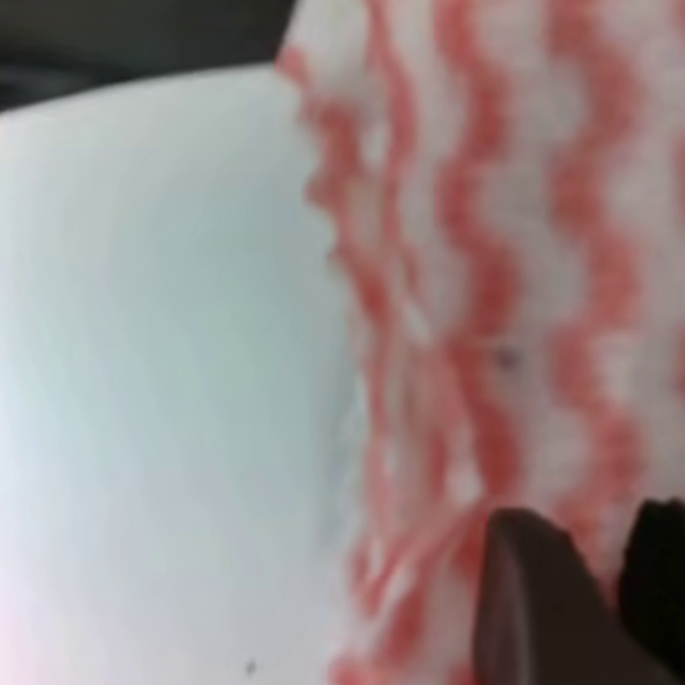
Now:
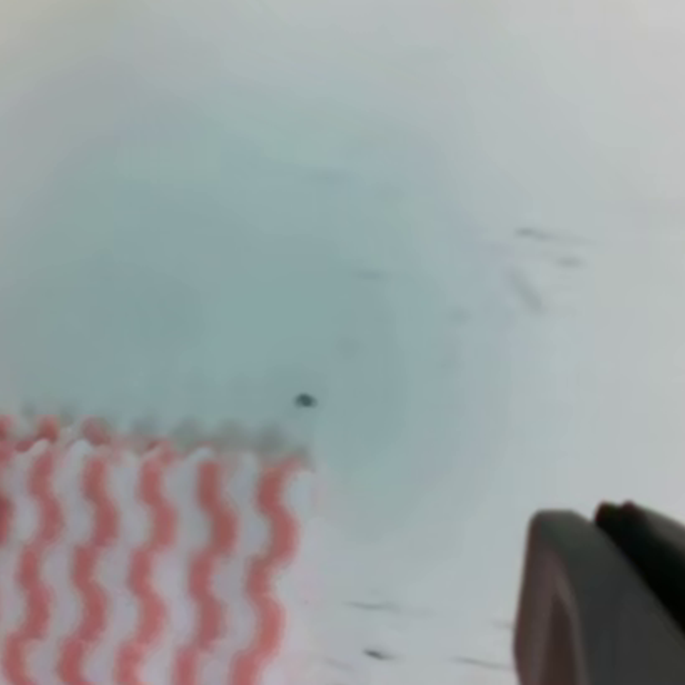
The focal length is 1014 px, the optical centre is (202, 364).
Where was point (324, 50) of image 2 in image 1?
out of view
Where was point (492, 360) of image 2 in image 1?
out of view
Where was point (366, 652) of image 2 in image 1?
out of view
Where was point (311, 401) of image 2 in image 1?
out of view
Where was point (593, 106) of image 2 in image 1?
out of view
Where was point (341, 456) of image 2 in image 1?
out of view
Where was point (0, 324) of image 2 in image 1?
out of view
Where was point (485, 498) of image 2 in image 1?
out of view
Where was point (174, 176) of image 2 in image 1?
out of view
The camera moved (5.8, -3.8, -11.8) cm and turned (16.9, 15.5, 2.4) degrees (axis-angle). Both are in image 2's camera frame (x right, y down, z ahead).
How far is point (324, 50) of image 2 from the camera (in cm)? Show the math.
Match in image 1: out of view, so can't triangulate
Estimated depth: about 26.7 cm
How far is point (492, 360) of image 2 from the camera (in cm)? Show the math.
Match in image 1: out of view, so can't triangulate
Estimated depth: about 24.9 cm
